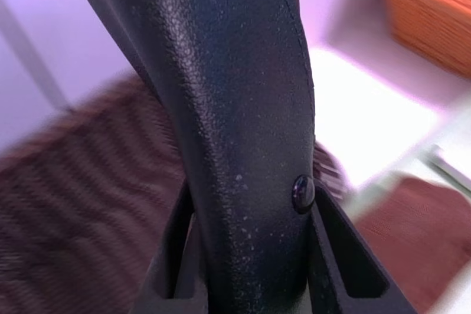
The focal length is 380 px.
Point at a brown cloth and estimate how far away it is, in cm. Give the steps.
Pixel: (416, 229)
Edges: (387, 198), (458, 272)
Span in pixels = √((458 − 387)² + (272 − 198)²) = 103 px
True span ≈ 7.4 cm
Depth = focal length × true span ÷ span in pixels = 380 × 7.4 ÷ 103 = 27.3 cm
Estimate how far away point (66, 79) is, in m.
0.276
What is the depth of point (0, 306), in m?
0.318
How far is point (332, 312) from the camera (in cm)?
7.9
